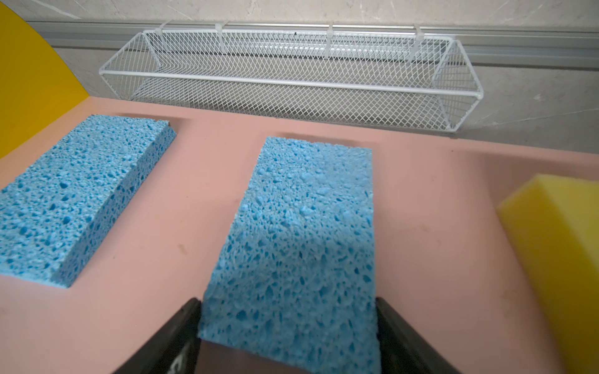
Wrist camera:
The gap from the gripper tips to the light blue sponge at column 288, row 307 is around 1.3 cm.
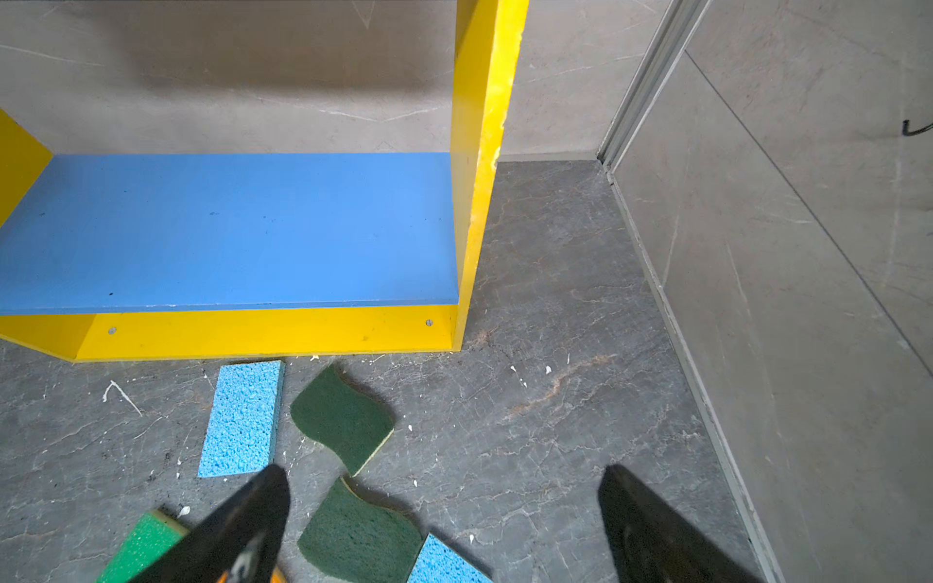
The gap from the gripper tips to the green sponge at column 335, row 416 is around 33.0 cm.
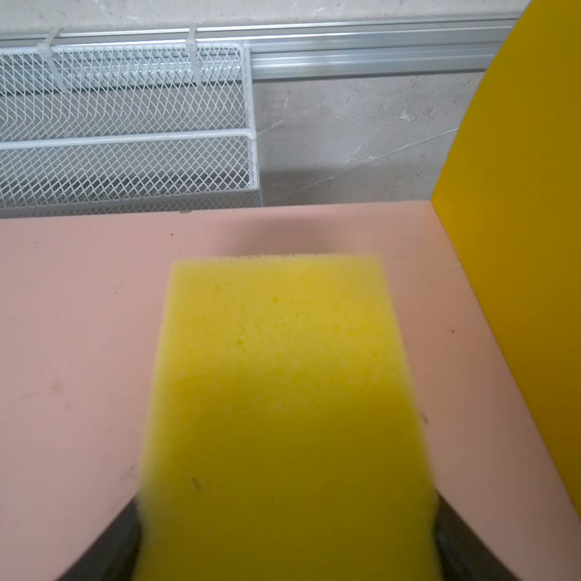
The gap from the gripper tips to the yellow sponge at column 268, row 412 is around 2.5 cm.
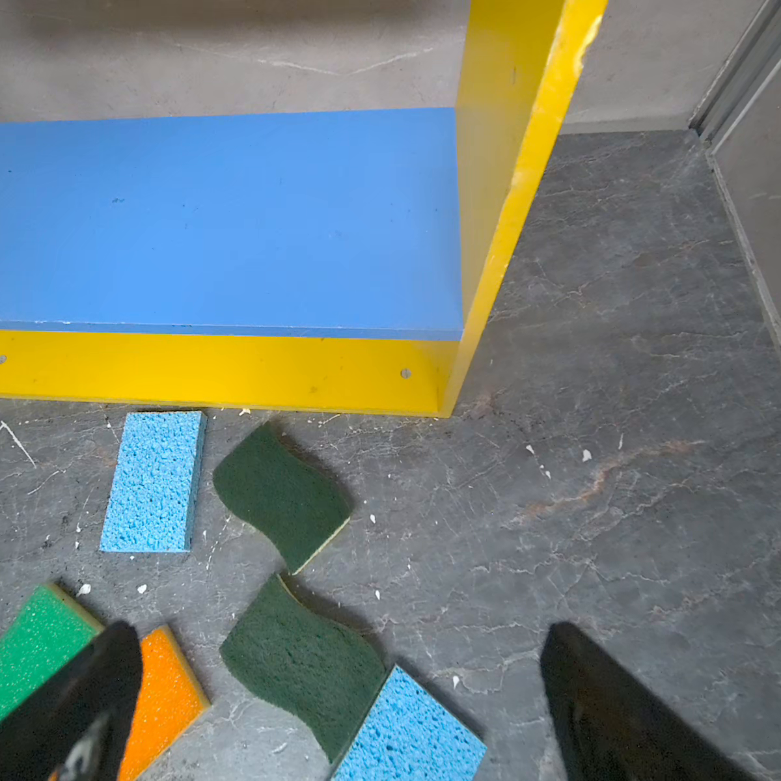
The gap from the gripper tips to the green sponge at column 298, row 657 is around 26.8 cm.
